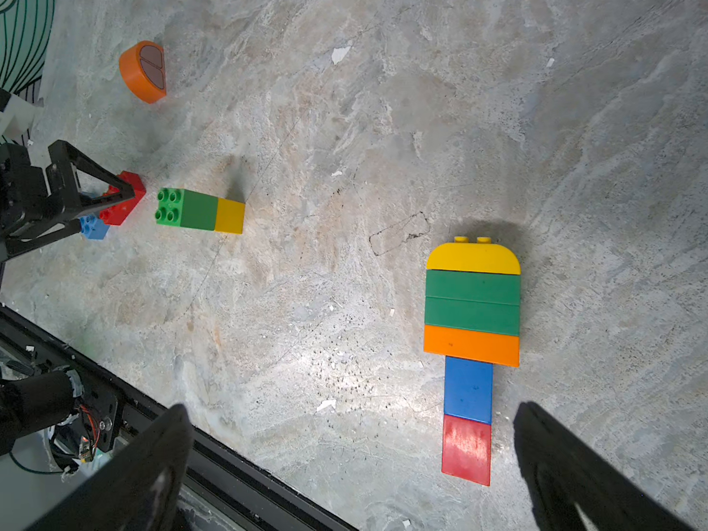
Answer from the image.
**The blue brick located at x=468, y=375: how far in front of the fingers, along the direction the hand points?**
4.1 in in the pointing direction.

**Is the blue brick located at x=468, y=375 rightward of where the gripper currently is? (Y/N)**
Y

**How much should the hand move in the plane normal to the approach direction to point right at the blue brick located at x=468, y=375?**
It's 3.4 in right and 3.8 in down.

